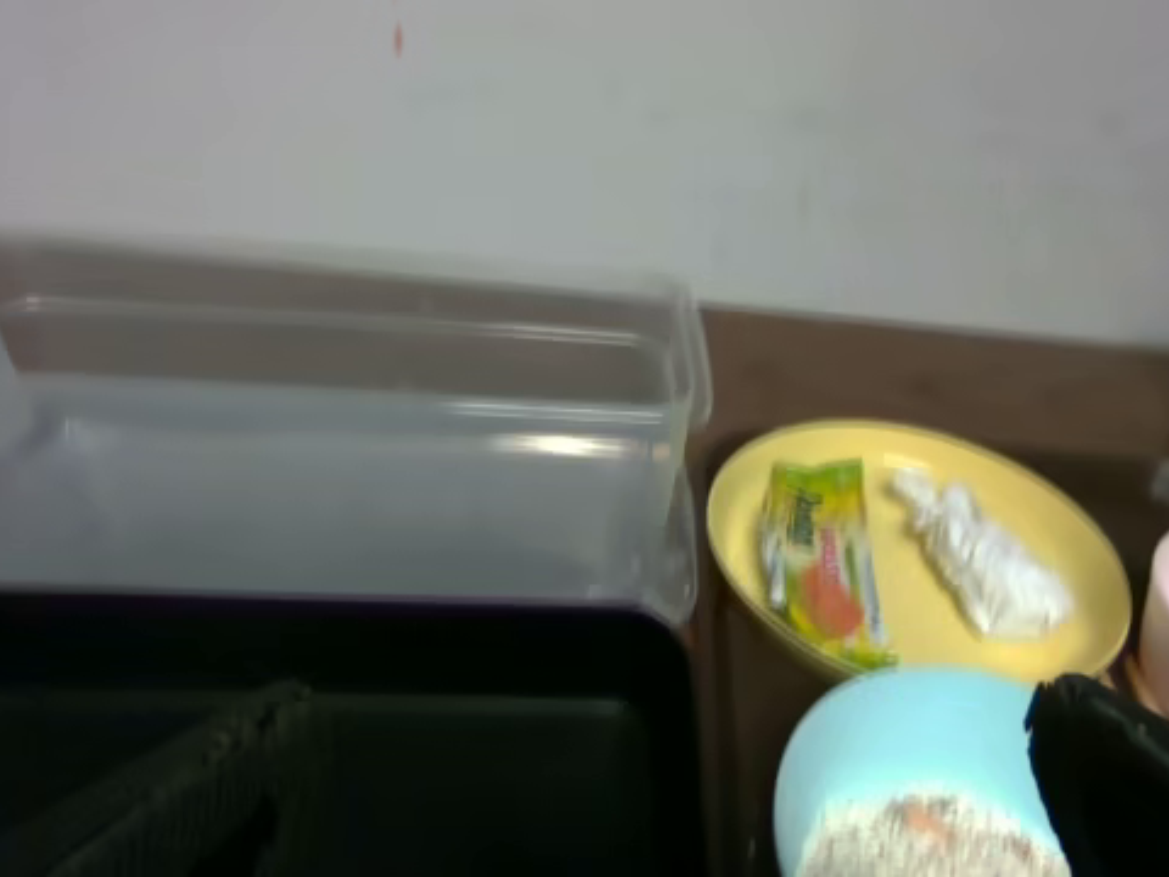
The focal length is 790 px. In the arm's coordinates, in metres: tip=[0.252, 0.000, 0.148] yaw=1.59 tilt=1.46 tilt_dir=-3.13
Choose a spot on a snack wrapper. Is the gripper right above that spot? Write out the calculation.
Snack wrapper: pixel (812, 534)
Spot straight below the gripper: below the image
Gap right in the image ≈ 0.079 m
Gap up in the image ≈ 0.224 m
Image right, in the arm's axes = (cos(yaw), sin(yaw)) = (cos(1.59), sin(1.59)) = (-0.019, 1.000)
Image up, in the arm's axes = (-sin(yaw), cos(yaw)) = (-1.000, -0.019)
Move = gap right × image right + gap up × image up = 0.079 × (-0.019, 1.000) + 0.224 × (-1.000, -0.019) = (-0.226, 0.075) m
New position = tip + move = (0.252, 0.000) + (-0.226, 0.075) = (0.026, 0.075) m
Distance to move = √((-0.226)² + 0.075²) = 0.238 m
Lined up (within 0.02 m)? 0.238 ≥ 0.02, so no
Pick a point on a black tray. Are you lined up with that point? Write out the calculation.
Black tray: pixel (510, 717)
Spot straight below the gripper: below the image
Gap right in the image ≈ -0.041 m
Gap up in the image ≈ 0.121 m
Image right, in the arm's axes = (cos(yaw), sin(yaw)) = (cos(1.59), sin(1.59)) = (-0.019, 1.000)
Image up, in the arm's axes = (-sin(yaw), cos(yaw)) = (-1.000, -0.019)
Move = gap right × image right + gap up × image up = -0.041 × (-0.019, 1.000) + 0.121 × (-1.000, -0.019) = (-0.120, -0.043) m
New position = tip + move = (0.252, 0.000) + (-0.120, -0.043) = (0.132, -0.043) m
Distance to move = √((-0.120)² + (-0.043)²) = 0.127 m
Lined up (within 0.02 m)? 0.127 ≥ 0.02, so no
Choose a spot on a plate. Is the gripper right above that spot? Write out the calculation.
Plate: pixel (1024, 500)
Spot straight below the gripper: below the image
Gap right in the image ≈ 0.190 m
Gap up in the image ≈ 0.255 m
Image right, in the arm's axes = (cos(yaw), sin(yaw)) = (cos(1.59), sin(1.59)) = (-0.019, 1.000)
Image up, in the arm's axes = (-sin(yaw), cos(yaw)) = (-1.000, -0.019)
Move = gap right × image right + gap up × image up = 0.190 × (-0.019, 1.000) + 0.255 × (-1.000, -0.019) = (-0.259, 0.185) m
New position = tip + move = (0.252, 0.000) + (-0.259, 0.185) = (-0.007, 0.185) m
Distance to move = √((-0.259)² + 0.185²) = 0.318 m
Lined up (within 0.02 m)? 0.318 ≥ 0.02, so no
